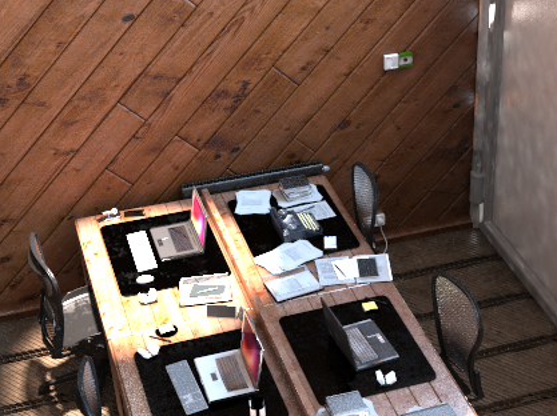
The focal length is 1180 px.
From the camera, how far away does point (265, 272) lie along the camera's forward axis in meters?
7.43

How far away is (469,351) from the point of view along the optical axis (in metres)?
6.62

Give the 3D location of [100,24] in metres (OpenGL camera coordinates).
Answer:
(-1.09, 1.13, -7.57)

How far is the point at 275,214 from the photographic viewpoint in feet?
25.6

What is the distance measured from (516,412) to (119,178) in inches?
121

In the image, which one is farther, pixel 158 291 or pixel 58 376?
pixel 58 376

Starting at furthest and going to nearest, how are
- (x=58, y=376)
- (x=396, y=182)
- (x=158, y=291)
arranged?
(x=396, y=182) > (x=58, y=376) > (x=158, y=291)

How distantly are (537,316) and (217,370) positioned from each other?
104 inches

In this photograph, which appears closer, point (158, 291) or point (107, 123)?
point (158, 291)

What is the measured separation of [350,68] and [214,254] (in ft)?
5.38

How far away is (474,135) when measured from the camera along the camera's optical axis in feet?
28.5

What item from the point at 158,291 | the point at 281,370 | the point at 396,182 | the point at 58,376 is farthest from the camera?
the point at 396,182

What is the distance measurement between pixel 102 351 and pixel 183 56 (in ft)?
6.43

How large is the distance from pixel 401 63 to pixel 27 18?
2503 millimetres

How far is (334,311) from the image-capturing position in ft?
23.1

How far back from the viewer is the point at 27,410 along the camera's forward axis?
759 centimetres

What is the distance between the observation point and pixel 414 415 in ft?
20.2

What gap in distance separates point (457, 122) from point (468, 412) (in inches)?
118

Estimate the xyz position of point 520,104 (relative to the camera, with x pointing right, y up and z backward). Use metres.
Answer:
(1.66, 0.71, -8.07)

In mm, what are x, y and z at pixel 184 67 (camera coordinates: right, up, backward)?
(-596, 909, -7859)

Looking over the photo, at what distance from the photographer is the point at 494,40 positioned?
8.17 m

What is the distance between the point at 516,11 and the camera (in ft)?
25.9

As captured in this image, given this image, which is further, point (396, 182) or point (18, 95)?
point (396, 182)
